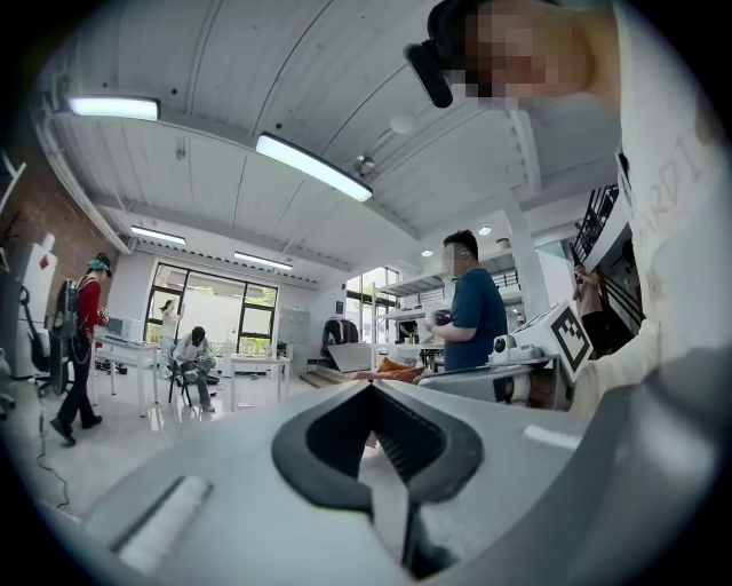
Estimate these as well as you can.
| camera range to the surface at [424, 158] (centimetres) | 152 |
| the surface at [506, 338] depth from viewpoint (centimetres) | 18 |
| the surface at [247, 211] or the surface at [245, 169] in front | surface at [245, 169] |
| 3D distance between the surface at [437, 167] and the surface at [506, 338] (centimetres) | 215 |
